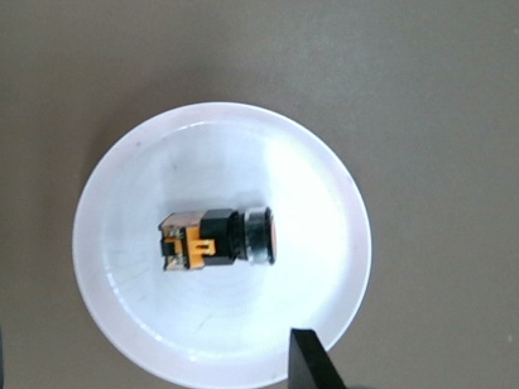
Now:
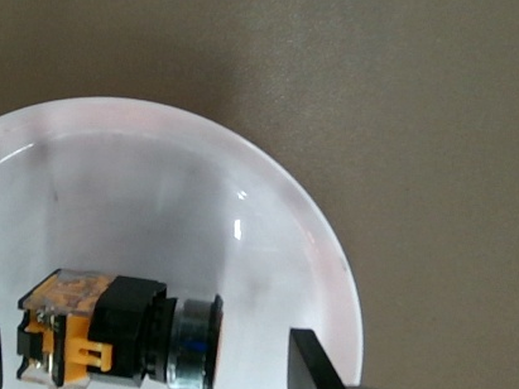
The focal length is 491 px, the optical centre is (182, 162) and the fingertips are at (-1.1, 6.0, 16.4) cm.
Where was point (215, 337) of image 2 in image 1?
[269, 229]
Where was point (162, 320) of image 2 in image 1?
[239, 223]
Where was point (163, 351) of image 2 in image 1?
[242, 238]
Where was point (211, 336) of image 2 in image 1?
[267, 228]
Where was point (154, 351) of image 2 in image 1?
[237, 239]
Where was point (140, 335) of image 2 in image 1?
[228, 232]
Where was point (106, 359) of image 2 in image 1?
[212, 247]
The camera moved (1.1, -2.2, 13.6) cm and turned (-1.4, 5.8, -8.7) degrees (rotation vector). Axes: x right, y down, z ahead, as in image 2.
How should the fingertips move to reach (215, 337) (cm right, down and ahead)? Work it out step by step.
In image 1: (269, 229)
Lens distortion: small
Without the rotation = (269, 229) rotated by (1.4, -5.8, 8.7) degrees = (208, 225)
Shift in y = 225 - 337 = -112 px
Pixels from centre = 225 - 162 = 63 px
Depth = (focal length * move down - pixels from centre * move ahead) / shift = (491 * (-2.2) - 63 * 13.6) / (-112) = (-1080.2 - 856.8) / (-112) = -1937 / (-112) = 17.3 cm
Right of the camera = (x - centre x) * depth / focal length = (215 - 182) * 17.3 / 491 = 1.2 cm
Down from the camera = (y - centre y) * depth / focal length = (337 - 162) * 17.3 / 491 = 6.2 cm
Offset = (right, down, depth) - fingertips = (1.2, 6.2, 17.3) - (-1.1, 6.0, 16.4) = (2.3, 0.2, 0.9) cm
Would the fingertips close on that exact spot? maybe
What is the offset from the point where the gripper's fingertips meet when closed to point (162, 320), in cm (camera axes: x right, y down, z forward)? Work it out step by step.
In image 1: (239, 223)
Lens distortion: small
Without the rotation = (239, 223) rotated by (1.4, -5.8, 8.7) degrees = (180, 215)
Shift in y = 215 - 320 = -105 px
Pixels from centre = 215 - 162 = 53 px
Depth = (focal length * move down - pixels from centre * move ahead) / shift = (491 * (-2.2) - 53 * 13.6) / (-105) = (-1080.2 - 720.8) / (-105) = -1801 / (-105) = 17.2 cm
Right of the camera = (x - centre x) * depth / focal length = (162 - 182) * 17.2 / 491 = -0.7 cm
Down from the camera = (y - centre y) * depth / focal length = (320 - 162) * 17.2 / 491 = 5.5 cm
Offset = (right, down, depth) - fingertips = (-0.7, 5.5, 17.2) - (-1.1, 6.0, 16.4) = (0.4, -0.5, 0.8) cm
Would the fingertips close on that exact spot? maybe
